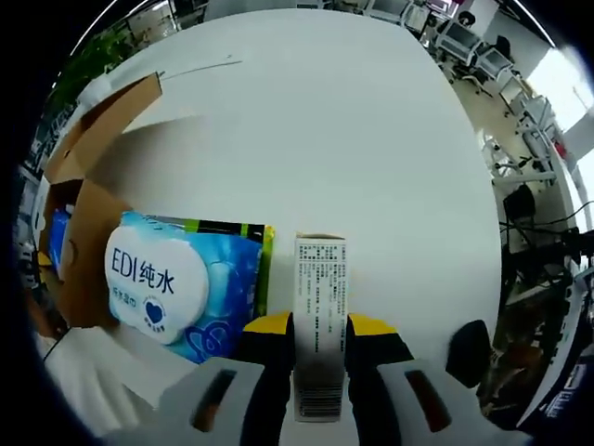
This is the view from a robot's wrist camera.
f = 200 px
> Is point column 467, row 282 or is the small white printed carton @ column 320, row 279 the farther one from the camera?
point column 467, row 282
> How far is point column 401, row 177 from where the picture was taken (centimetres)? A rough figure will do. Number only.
19
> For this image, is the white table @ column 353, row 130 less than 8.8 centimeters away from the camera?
no
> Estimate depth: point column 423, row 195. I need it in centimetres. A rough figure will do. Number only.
19
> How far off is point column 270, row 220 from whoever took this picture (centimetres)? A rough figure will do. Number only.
17
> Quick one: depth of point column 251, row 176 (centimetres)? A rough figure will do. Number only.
18
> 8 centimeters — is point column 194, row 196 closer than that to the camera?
no
